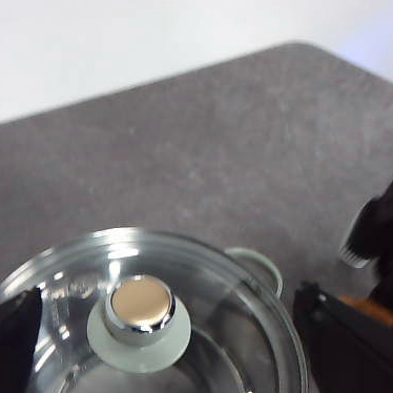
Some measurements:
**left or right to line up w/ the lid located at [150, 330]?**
left

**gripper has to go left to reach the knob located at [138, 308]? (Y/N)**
Y

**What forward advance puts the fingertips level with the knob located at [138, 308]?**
15.0 centimeters

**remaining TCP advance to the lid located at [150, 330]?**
13.7 centimeters

